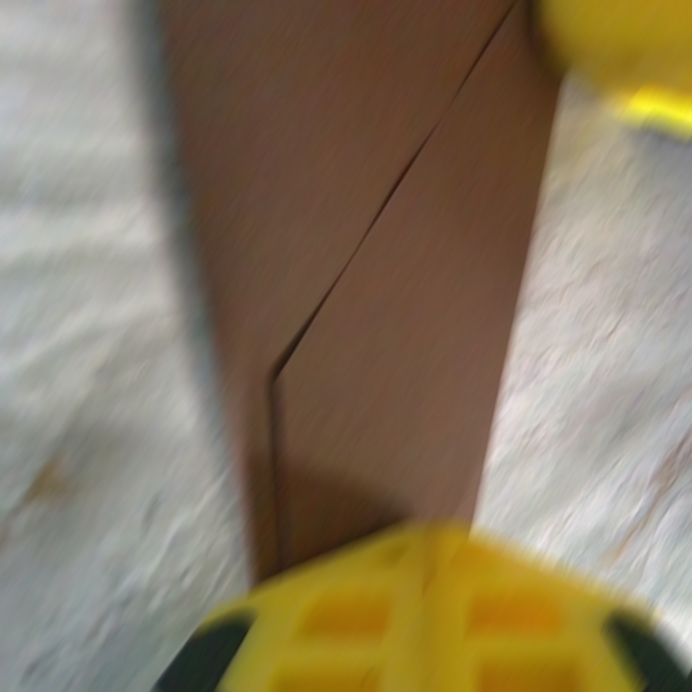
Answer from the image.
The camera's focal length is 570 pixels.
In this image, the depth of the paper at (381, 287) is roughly 8.2 cm.
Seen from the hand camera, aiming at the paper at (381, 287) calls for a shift up.
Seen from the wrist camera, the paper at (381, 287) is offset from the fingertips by 0.6 cm to the left.
